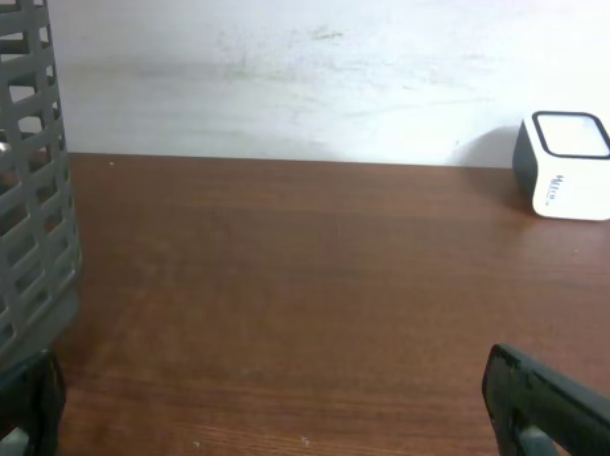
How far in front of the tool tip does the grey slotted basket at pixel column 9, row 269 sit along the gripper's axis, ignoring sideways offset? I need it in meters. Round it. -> 0.15
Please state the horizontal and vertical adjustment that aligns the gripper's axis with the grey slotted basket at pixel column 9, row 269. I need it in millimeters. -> 160 to the left; 67 down
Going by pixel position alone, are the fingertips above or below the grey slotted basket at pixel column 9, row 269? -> below
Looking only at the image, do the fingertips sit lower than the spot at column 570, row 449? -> no
